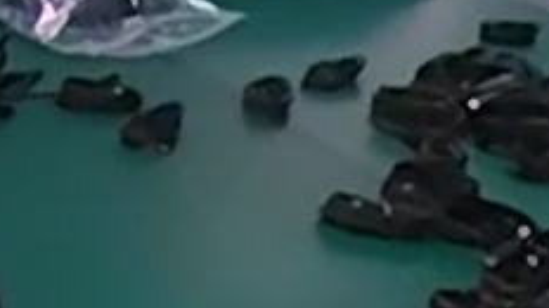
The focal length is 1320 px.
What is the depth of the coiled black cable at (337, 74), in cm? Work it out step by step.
Edges: (301, 80), (363, 71)
Physical size: about 6.2 cm
Apparent size = sqrt((363 - 301)^2 + (80 - 71)^2) = 63 px
Distance = focal length * physical size / apparent size = 1320 * 6.2 / 63 = 129.9 cm
